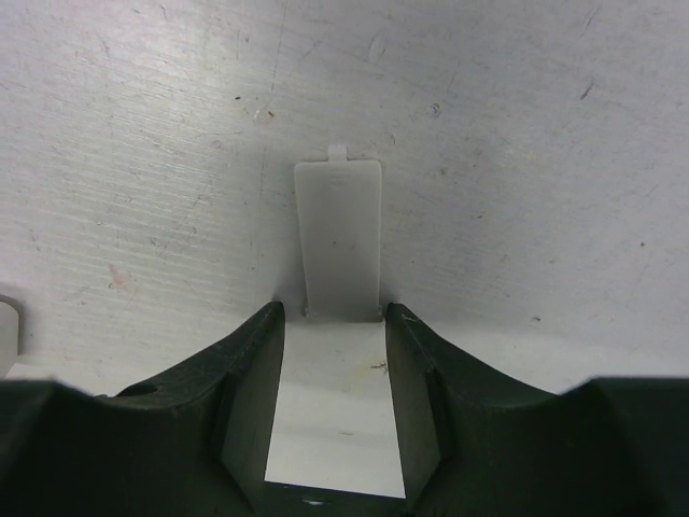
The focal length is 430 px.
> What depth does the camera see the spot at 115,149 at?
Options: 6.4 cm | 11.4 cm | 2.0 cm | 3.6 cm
11.4 cm
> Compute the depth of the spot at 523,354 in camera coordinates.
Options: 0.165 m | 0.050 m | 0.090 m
0.165 m
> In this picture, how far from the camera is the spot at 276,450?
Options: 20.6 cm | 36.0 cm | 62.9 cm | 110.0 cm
20.6 cm
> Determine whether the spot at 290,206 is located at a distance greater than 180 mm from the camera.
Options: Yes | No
No
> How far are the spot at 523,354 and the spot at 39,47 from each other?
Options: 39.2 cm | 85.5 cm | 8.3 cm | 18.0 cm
18.0 cm
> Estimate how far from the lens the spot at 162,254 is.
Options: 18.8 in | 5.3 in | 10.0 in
5.3 in
